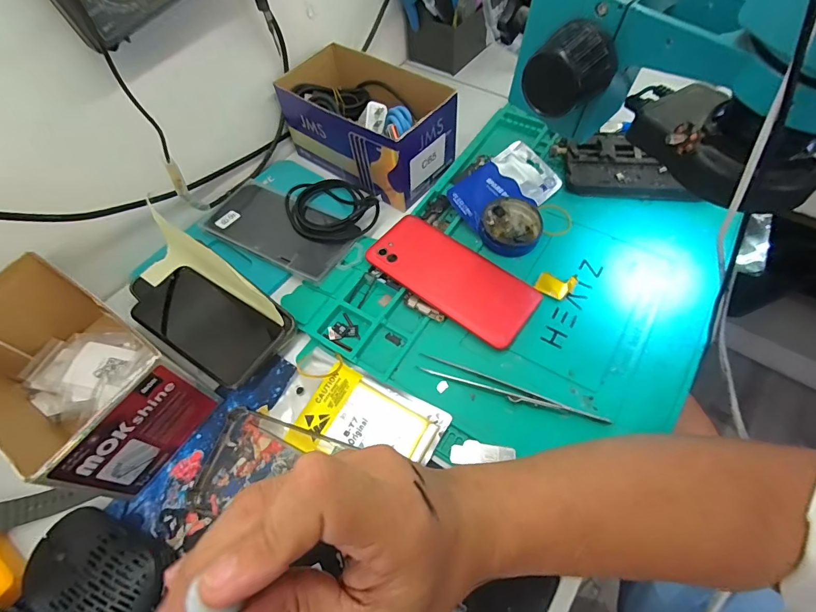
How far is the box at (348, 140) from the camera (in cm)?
46.1
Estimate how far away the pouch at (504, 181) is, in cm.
44.3
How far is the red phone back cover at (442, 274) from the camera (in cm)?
38.8
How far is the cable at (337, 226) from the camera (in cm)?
43.4
